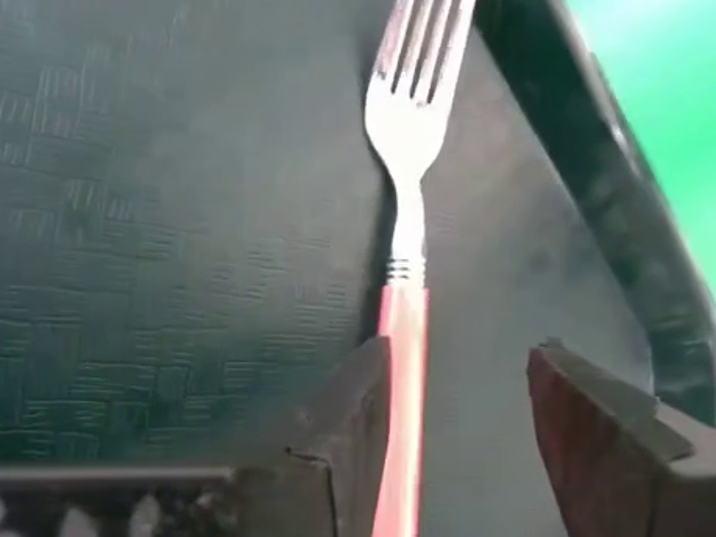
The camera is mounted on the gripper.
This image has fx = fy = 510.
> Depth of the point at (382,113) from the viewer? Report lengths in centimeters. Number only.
15.2
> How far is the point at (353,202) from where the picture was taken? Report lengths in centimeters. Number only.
15.2
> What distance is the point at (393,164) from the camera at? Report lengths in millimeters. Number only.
151
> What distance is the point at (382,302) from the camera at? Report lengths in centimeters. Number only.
14.8
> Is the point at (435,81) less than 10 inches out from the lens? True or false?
true
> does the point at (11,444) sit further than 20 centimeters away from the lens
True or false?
false
